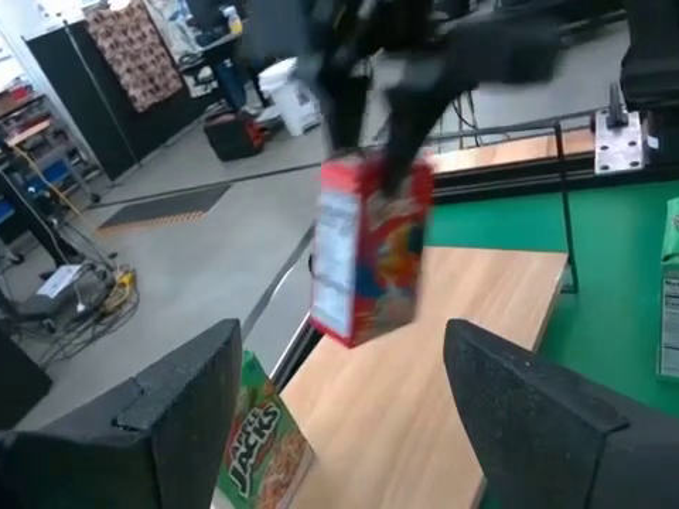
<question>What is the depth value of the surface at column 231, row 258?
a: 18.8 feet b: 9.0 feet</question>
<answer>b</answer>
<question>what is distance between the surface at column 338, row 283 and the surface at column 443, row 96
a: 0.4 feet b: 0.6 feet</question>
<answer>a</answer>
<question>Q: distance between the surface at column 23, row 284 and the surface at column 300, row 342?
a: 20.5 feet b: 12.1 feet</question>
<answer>b</answer>
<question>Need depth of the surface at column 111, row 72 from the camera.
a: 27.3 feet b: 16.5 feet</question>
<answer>b</answer>
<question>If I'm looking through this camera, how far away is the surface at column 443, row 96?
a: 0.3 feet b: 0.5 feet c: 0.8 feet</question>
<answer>c</answer>
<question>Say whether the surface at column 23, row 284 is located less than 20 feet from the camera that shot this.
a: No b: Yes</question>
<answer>b</answer>
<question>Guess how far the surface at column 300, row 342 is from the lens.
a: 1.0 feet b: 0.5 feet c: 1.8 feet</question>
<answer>c</answer>
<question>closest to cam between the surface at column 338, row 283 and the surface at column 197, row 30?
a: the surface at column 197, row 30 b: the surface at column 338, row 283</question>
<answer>b</answer>
